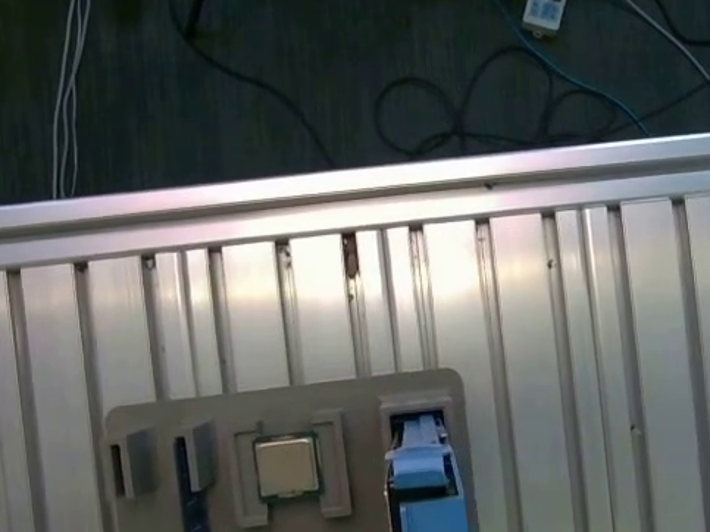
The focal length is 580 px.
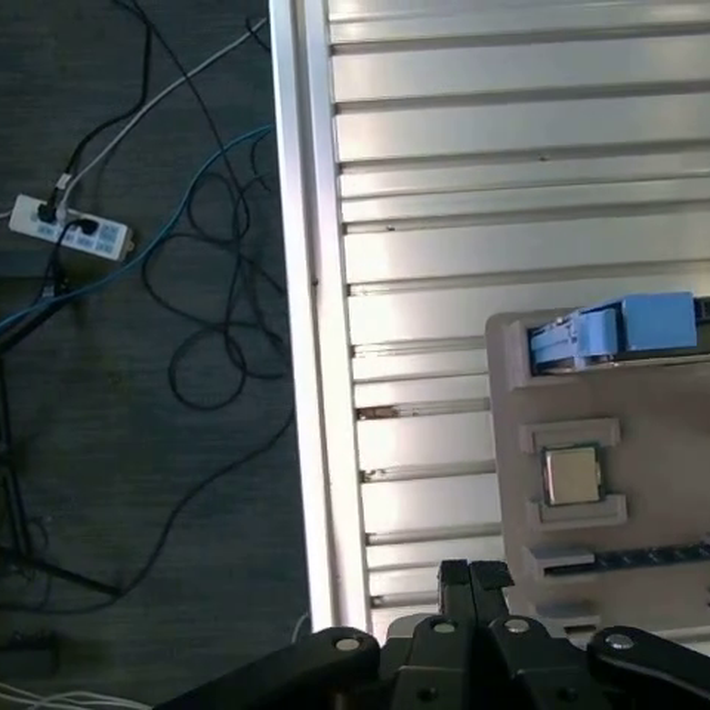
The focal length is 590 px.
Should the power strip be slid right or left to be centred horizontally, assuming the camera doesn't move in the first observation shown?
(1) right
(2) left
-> (2)
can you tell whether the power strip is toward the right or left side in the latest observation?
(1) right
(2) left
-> (2)
